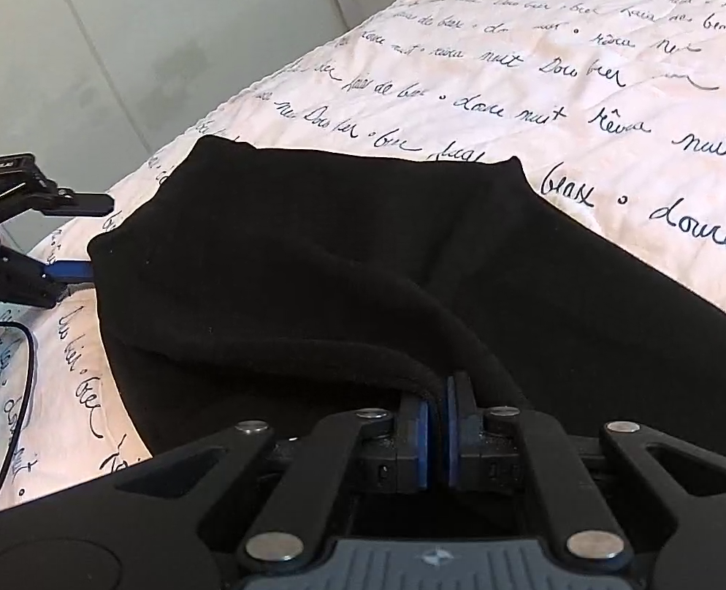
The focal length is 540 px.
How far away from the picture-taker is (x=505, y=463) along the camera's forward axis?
0.090m

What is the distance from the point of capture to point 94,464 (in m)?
0.249

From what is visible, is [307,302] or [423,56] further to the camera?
[423,56]

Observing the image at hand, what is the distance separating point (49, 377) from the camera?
315 mm

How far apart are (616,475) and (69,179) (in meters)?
0.870

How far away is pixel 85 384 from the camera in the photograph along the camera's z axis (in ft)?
0.964

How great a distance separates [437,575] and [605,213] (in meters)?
0.228

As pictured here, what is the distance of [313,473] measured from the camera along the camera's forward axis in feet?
0.250

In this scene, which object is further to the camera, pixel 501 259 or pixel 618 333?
pixel 501 259

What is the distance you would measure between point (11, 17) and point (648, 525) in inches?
35.10

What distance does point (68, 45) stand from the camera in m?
0.678

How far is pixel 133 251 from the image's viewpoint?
35.1 cm

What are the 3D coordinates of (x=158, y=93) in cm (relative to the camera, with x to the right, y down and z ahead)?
(-34.0, -31.6, 79.9)

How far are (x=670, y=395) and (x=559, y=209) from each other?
123 millimetres

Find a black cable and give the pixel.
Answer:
(25, 401)

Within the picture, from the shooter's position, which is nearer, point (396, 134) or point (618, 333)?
point (618, 333)

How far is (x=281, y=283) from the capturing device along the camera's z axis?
238mm

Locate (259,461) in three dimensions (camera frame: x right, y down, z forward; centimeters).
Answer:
(-1.7, 2.6, 8.3)
